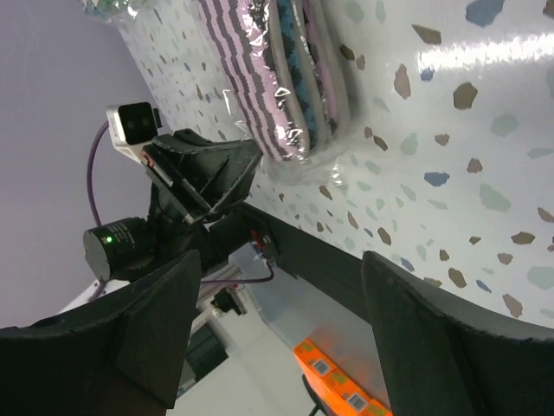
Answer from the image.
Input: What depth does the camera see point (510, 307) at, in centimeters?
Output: 23.5 cm
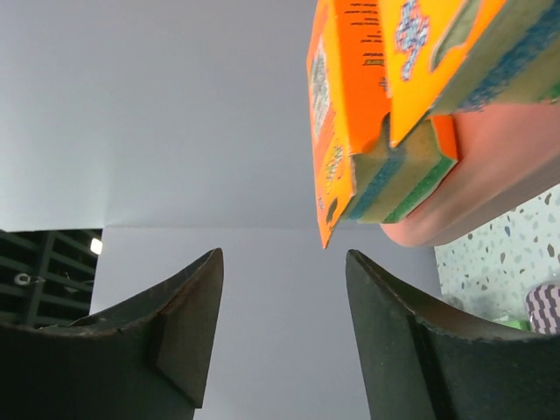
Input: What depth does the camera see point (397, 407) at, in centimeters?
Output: 8.2 cm
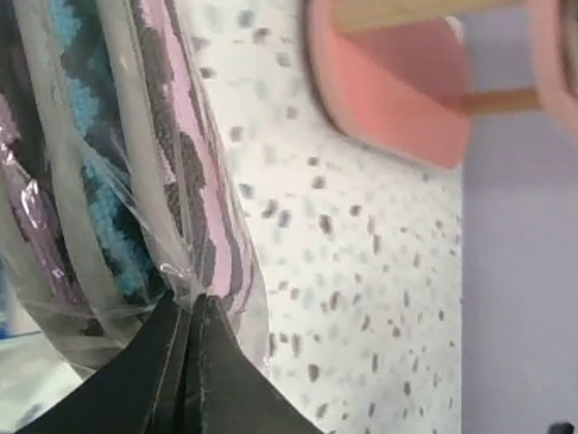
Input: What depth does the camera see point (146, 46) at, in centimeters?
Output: 14.2 cm
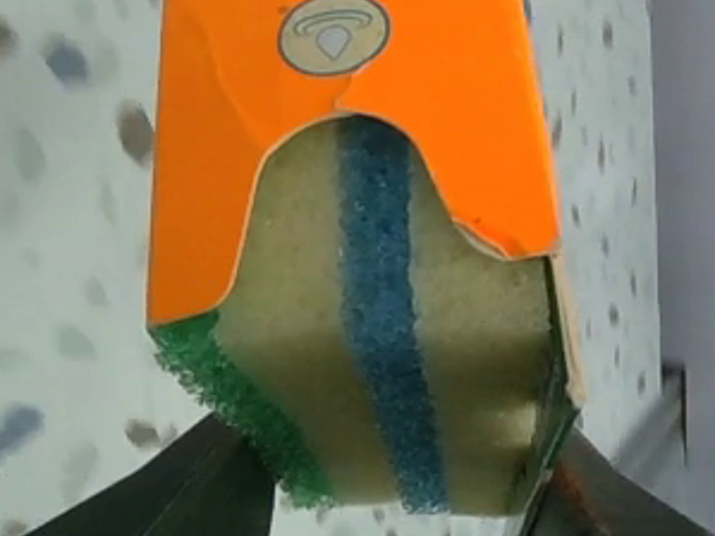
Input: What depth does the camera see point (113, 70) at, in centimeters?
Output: 29.4 cm
